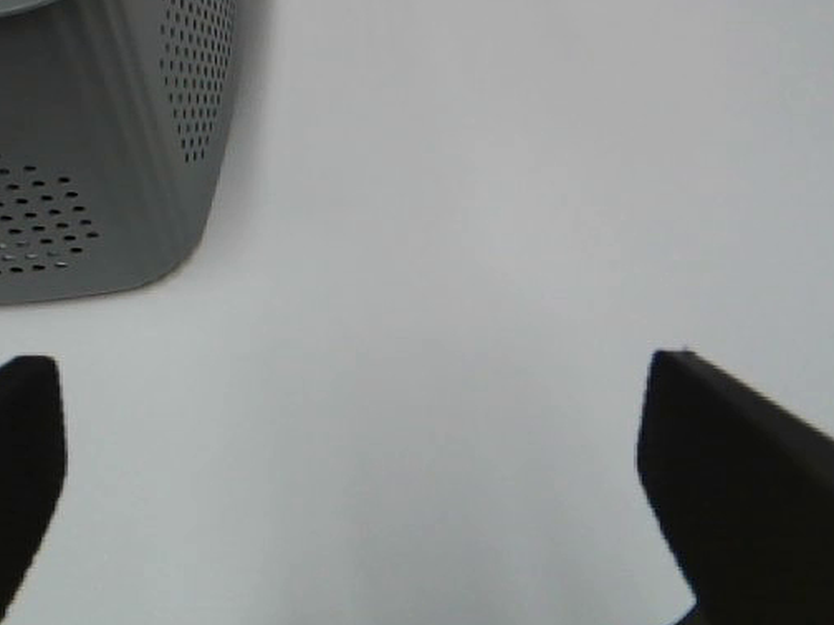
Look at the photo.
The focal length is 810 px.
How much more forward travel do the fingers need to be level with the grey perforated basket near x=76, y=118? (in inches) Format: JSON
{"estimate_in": 8.5}
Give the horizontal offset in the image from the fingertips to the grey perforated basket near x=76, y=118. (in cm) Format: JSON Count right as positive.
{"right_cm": -10.6}
